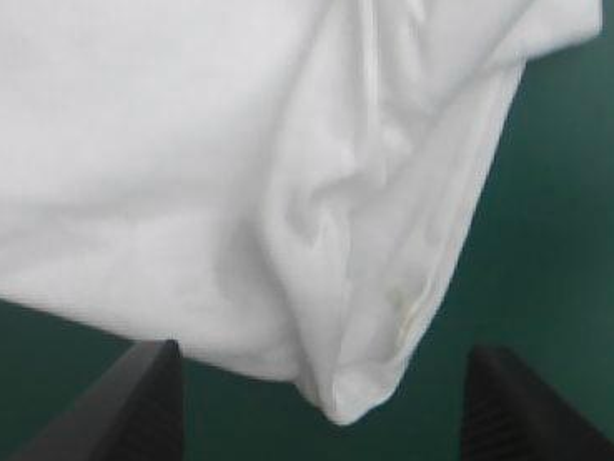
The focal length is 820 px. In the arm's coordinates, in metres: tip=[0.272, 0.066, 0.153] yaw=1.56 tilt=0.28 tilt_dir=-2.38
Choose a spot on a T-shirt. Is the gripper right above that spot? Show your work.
T-shirt: at (153, 82)
Spot straight below the gripper: (376, 283)
Error right in the picture ≈ -0.052 m
Error up in the picture ≈ 0.043 m
Picture right, in the arm's axes = (cos(yaw), sin(yaw)) = (cos(1.56), sin(1.56)) = (0.011, 1.000)
Picture up, in the arm's axes = (-sin(yaw), cos(yaw)) = (-1.000, 0.011)
Move = error right · picture right + error up · picture up = -0.052 · (0.011, 1.000) + 0.043 · (-1.000, 0.011) = (-0.044, -0.052) m
New position = tip + move = (0.272, 0.066) + (-0.044, -0.052) = (0.228, 0.014) m
Distance to move = √((-0.044)² + (-0.052)²) = 0.068 m
Lined up (within 0.02 m)? 0.068 ≥ 0.02, so no
